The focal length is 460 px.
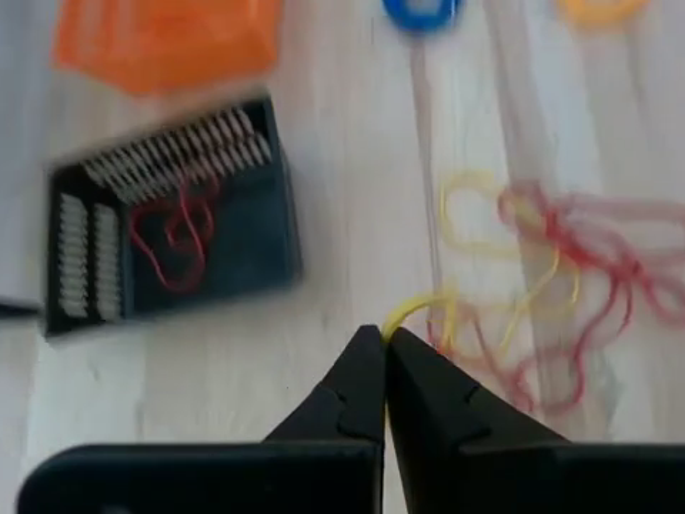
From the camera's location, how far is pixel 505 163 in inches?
10.35

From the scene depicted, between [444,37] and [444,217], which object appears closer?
[444,217]

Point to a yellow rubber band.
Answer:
(413, 310)

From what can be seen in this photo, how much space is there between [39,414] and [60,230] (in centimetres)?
13.4

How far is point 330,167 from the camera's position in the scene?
29.4 cm

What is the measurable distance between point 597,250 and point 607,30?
130mm

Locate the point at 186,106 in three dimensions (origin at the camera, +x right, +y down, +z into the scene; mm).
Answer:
(-116, -111, 340)

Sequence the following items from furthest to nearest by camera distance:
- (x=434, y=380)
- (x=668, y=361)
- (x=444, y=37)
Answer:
(x=444, y=37) → (x=668, y=361) → (x=434, y=380)

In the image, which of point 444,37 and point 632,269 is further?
point 444,37

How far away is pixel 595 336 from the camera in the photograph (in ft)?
0.75

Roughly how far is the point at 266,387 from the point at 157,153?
0.515ft

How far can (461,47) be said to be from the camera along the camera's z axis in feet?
0.94

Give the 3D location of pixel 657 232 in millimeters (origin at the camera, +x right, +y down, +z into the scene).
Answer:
(158, -13, 232)

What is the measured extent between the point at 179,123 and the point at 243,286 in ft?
0.34

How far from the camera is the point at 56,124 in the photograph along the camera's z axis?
378 mm

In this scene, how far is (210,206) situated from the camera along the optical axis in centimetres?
30.8

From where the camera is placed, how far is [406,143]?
28.3 cm

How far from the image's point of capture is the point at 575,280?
0.24 metres
